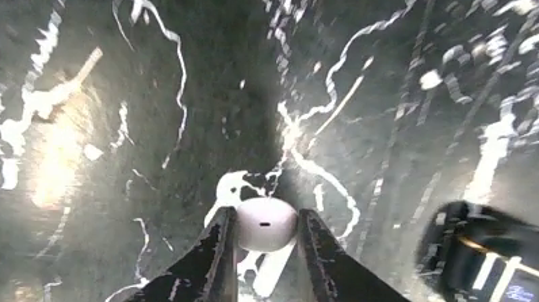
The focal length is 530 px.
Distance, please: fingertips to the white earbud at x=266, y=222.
My estimate: 10 mm.
